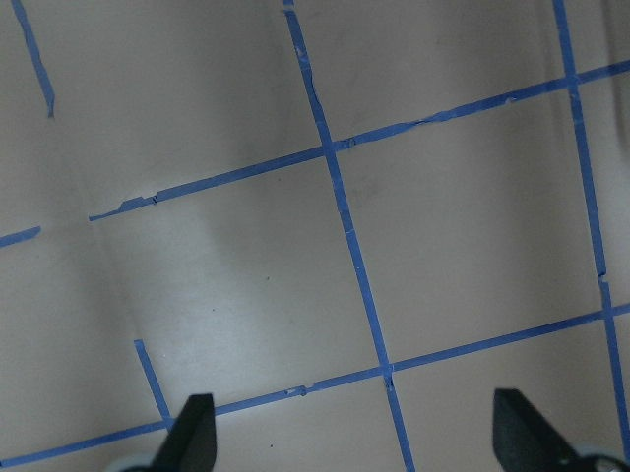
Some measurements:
Prompt: Pixel (135,282) — depth? Tell me briefly.
Response: It's about 47.3 centimeters away.

Prompt: Length of the straight line joining pixel (512,415) and pixel (125,302)? Tell me briefly.
Response: It comes to 43.1 centimeters.

Prompt: Depth check: is pixel (312,29) in front of pixel (160,376) from the camera's point of view?
Response: Yes.

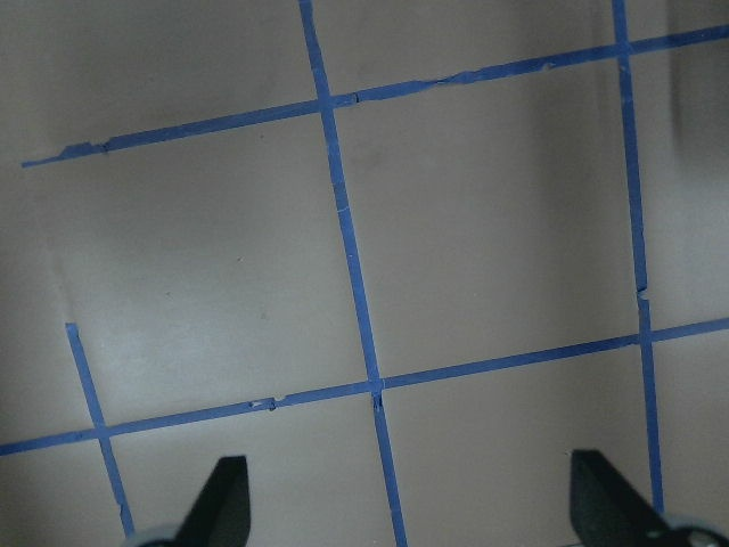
Prompt: Pixel (305,299) — depth? Tell me briefly.
Response: It's about 45.0 centimeters away.

Prompt: Length of the straight line joining pixel (400,320) and pixel (305,299)? Tell me briefly.
Response: It comes to 8.3 centimeters.

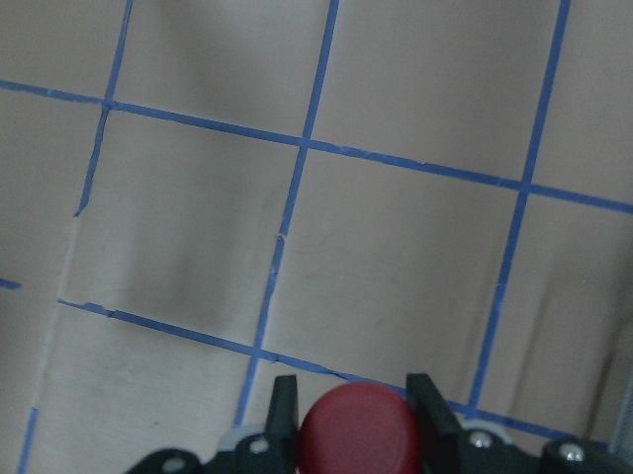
Prompt: Pixel (340,428) — depth? Tell me briefly.
Response: It's about 14.1 centimeters away.

Prompt: Length of the straight line joining pixel (484,113) and pixel (340,428)? Tell me briefly.
Response: It comes to 42.3 centimeters.

